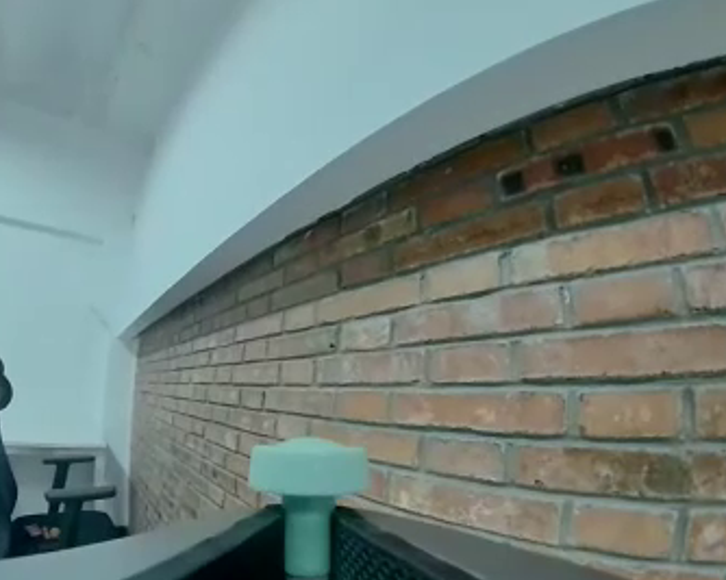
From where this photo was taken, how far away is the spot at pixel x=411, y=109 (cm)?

About 38.0 centimeters from the camera.

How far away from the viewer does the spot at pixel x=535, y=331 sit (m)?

0.358 meters.

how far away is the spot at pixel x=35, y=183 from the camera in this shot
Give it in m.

Approximately 1.617 meters.

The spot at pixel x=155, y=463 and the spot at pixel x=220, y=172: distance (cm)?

Close to 129.5 centimeters.

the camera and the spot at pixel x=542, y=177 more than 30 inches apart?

no

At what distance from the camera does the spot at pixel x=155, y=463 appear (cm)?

About 117.3 centimeters.

